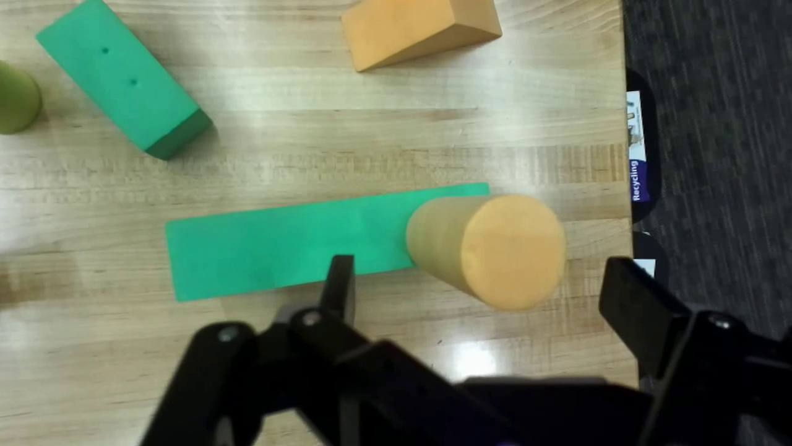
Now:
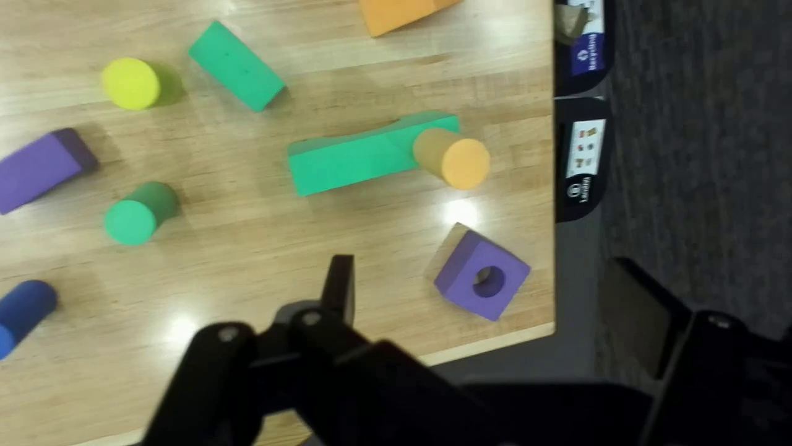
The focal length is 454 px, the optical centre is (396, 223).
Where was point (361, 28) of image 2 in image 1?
[342, 58]
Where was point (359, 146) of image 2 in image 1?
[303, 215]
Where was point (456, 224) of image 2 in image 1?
hidden
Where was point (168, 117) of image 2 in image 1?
[7, 152]
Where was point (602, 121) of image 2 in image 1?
[652, 262]
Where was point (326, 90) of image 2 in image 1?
[278, 141]
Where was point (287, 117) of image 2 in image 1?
[208, 175]
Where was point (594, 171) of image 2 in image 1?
hidden
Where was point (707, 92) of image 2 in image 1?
[752, 247]
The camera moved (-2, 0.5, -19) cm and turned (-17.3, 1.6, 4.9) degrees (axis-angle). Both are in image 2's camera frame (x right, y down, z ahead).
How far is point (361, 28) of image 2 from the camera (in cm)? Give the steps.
Match in image 1: (342, 58)
Lens distortion: small
Without the rotation = (342, 58) rotated by (17.3, -1.6, -4.9) degrees = (295, -116)
Parallax in y = -116 − 28 = -144 px
Pixels from centre = -116 − 223 = -339 px
Depth = (focal length × move down − pixels from centre × move ahead) / parallax = (454 × 0.5 − (-339) × (-19)) / (-144) = (227 − 6441) / (-144) = -6214 / (-144) = 43.2 cm
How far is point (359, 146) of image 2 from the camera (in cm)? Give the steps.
Match in image 1: (303, 215)
Lens distortion: small
Without the rotation = (303, 215) rotated by (17.3, -1.6, -4.9) degrees = (278, 82)
Parallax in x = 278 − 359 = -81 px
Pixels from centre = 278 − 396 = -118 px
Depth = (focal length × move right − pixels from centre × move ahead) / parallax = (454 × (-2) − (-118) × (-19)) / (-81) = (-908 − 2242) / (-81) = -3150 / (-81) = 38.9 cm
